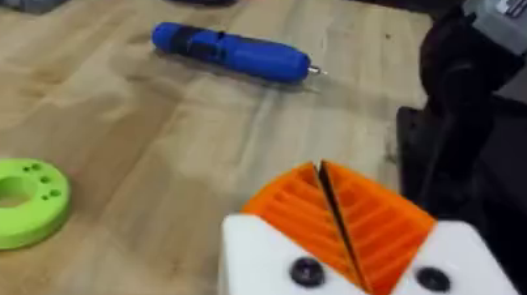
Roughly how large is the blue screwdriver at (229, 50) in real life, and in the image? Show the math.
Physical span: about 22.1 cm
Endpoints: (153, 31), (317, 72)
Apparent span = sqrt((317 - 153)^2 + (72 - 31)^2) = 169 px
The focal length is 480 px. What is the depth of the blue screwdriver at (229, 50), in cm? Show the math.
Depth = focal length * physical span / apparent span = 480 * 22.1 / 169 = 62.8 cm
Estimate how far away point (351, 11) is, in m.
0.843
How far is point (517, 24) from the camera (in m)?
0.364
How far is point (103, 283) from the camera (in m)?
0.336
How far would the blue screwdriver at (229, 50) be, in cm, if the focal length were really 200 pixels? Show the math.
Depth = focal length * physical span / apparent span = 200 * 22.1 / 169 = 26.2 cm
